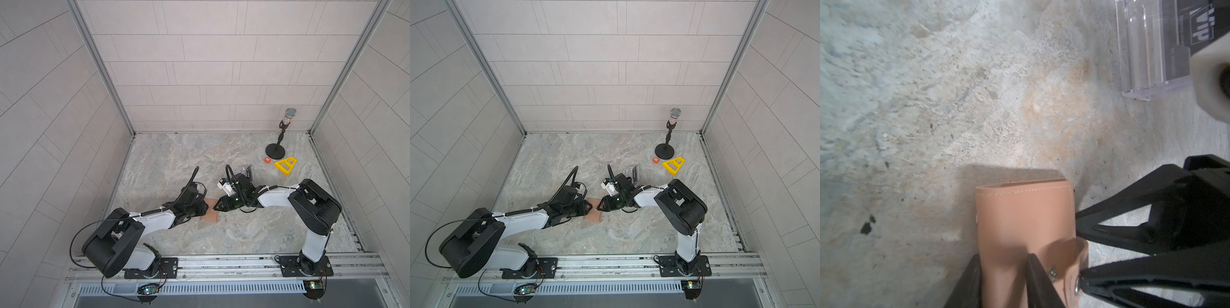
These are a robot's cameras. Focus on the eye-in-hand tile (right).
The black card at (1191, 26) is the target. How far do I shift sideways and vertically to align?
[A] 18 cm to the left / 12 cm down
[B] 18 cm to the right / 12 cm down
[C] 18 cm to the left / 12 cm up
[D] 18 cm to the right / 12 cm up
[D]
what depth is the black card at (1191, 26) at
[A] 8 cm
[B] 17 cm
[B]
